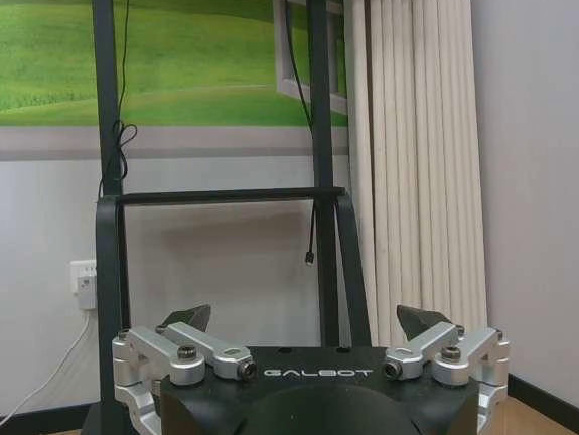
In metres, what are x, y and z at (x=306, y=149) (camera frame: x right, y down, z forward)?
(0.049, -0.196, 1.144)

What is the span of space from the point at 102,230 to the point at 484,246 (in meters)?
1.019

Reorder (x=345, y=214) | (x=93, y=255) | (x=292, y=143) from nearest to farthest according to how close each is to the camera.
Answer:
(x=345, y=214), (x=93, y=255), (x=292, y=143)

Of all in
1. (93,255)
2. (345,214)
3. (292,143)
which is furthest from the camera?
(292,143)

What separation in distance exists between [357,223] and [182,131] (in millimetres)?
530

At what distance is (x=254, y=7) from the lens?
1.093 metres

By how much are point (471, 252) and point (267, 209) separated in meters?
0.587

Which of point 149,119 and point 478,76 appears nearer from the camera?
point 149,119

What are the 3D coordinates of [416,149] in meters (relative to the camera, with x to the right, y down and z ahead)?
(0.344, -0.184, 1.077)

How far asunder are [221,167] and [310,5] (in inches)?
19.05

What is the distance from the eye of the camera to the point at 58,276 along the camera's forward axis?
3.223ft

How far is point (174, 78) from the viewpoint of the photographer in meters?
1.044

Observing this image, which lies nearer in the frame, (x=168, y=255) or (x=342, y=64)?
(x=168, y=255)

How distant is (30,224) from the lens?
3.161 feet

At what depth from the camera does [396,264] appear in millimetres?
1048

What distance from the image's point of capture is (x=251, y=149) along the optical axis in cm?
110.1

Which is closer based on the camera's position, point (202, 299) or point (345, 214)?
point (345, 214)

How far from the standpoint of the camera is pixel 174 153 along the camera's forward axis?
41.33 inches

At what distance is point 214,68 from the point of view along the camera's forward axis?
1.070 meters

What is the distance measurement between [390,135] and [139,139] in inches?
25.90

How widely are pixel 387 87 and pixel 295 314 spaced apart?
679mm

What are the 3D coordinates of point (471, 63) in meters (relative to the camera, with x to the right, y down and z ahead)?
(0.512, -0.432, 1.111)

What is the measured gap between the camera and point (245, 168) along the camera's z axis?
1.099 m
